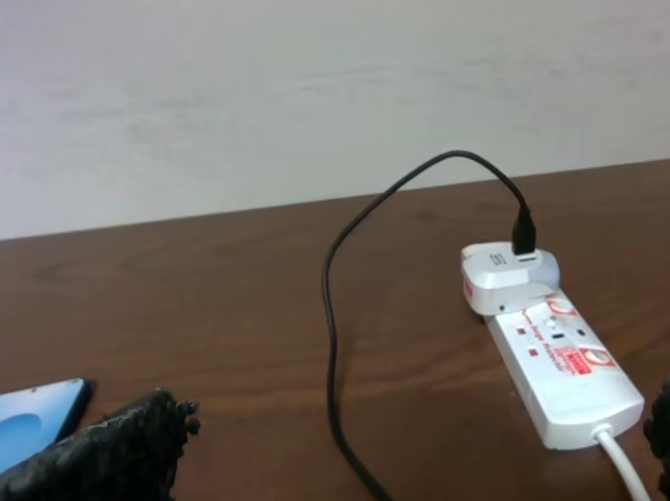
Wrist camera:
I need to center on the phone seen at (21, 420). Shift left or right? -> left
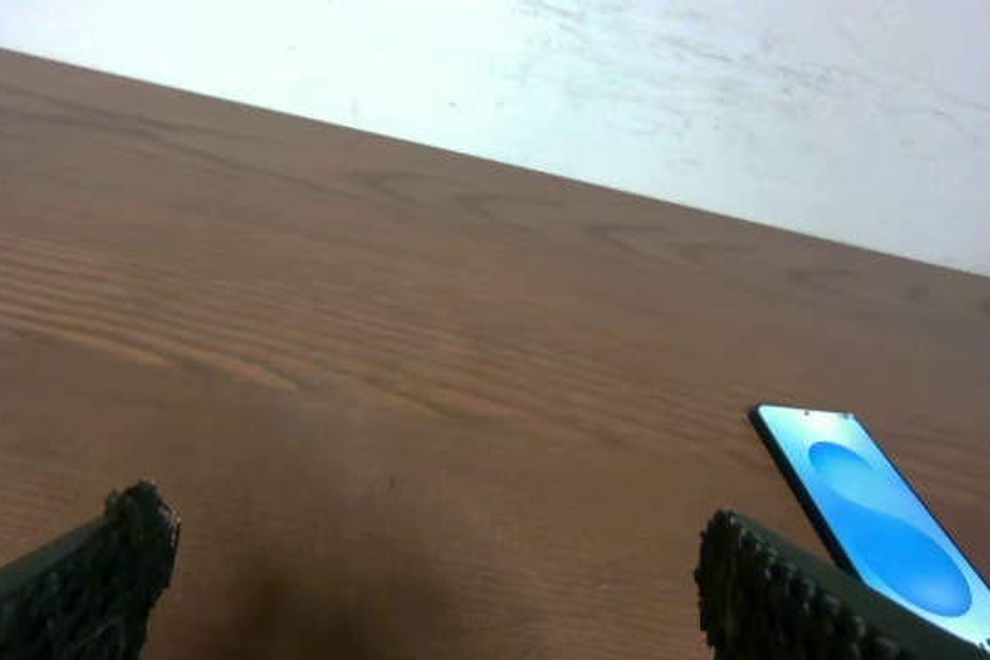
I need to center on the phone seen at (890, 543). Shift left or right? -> right
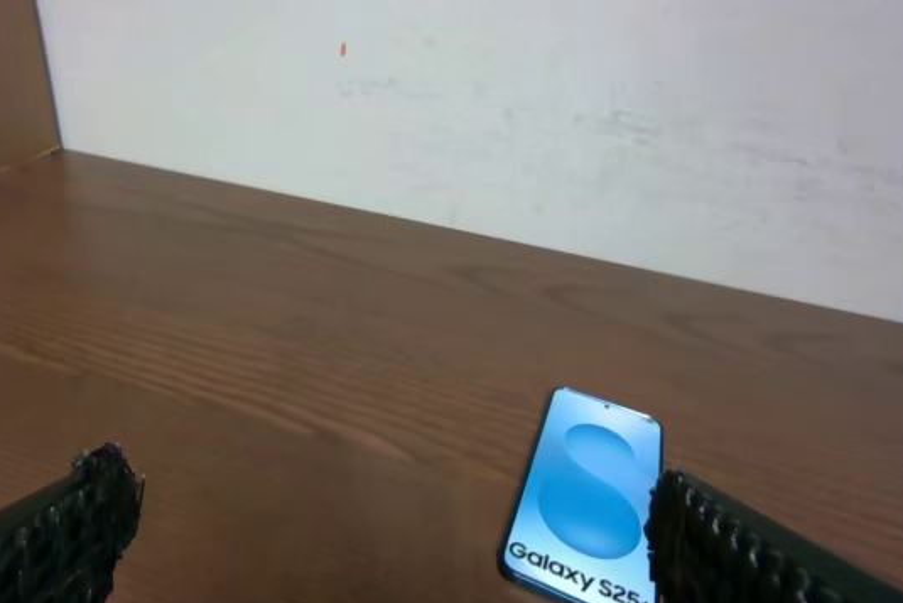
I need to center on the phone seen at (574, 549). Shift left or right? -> right
